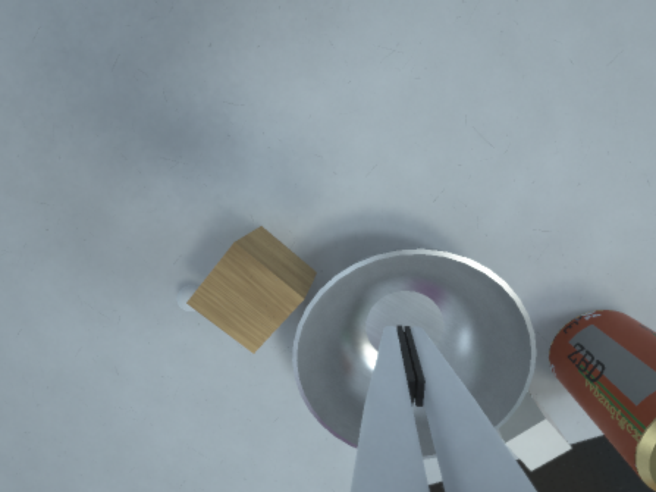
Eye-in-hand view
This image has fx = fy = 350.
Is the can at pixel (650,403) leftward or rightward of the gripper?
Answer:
right
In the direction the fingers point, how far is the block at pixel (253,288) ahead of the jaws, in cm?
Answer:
8.5 cm
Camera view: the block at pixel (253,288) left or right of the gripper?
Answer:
left
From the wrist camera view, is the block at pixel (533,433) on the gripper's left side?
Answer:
no
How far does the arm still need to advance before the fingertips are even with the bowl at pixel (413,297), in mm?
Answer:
135 mm
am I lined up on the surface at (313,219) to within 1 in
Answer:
no
